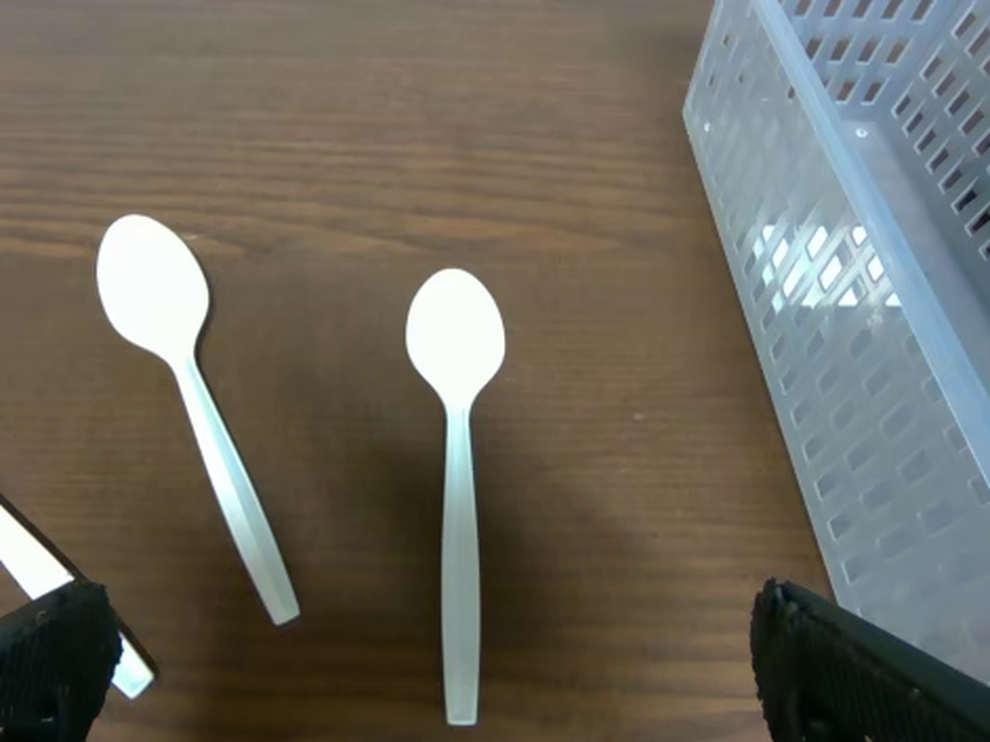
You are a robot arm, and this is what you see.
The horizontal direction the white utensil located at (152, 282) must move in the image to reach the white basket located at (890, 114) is right.
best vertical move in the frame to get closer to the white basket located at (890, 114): up
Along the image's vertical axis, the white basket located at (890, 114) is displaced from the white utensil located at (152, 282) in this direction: up.
